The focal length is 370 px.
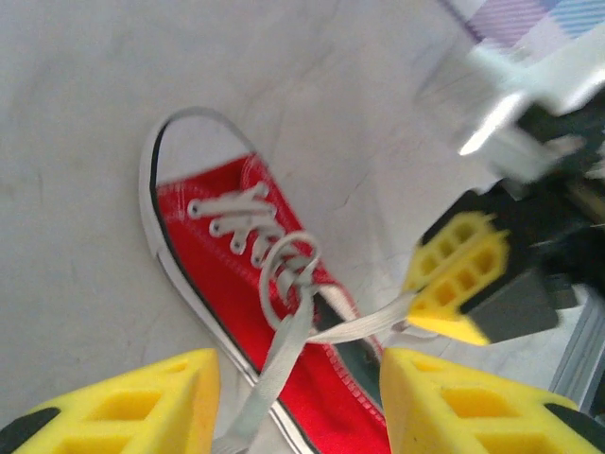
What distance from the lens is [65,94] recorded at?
0.254 meters

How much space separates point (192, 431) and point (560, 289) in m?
0.163

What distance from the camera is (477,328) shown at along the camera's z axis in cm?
16.4

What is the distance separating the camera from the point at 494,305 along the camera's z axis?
0.502ft

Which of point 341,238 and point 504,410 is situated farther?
point 341,238

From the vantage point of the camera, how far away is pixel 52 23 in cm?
27.4

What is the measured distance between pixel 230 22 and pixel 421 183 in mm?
246

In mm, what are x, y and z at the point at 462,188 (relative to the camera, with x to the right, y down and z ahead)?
(179, -43, 399)

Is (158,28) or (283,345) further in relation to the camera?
(158,28)

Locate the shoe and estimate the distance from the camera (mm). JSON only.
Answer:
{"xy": [228, 246], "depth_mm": 218}

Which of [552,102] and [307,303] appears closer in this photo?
[552,102]

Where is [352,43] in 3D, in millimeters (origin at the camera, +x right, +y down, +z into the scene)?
(65, -218, 435)

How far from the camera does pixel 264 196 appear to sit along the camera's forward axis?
237mm

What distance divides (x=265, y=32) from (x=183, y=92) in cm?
13.3

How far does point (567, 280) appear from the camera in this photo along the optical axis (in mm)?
158

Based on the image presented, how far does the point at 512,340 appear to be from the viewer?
1.082 ft

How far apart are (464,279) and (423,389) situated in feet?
0.364

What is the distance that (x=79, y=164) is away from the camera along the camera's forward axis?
236mm
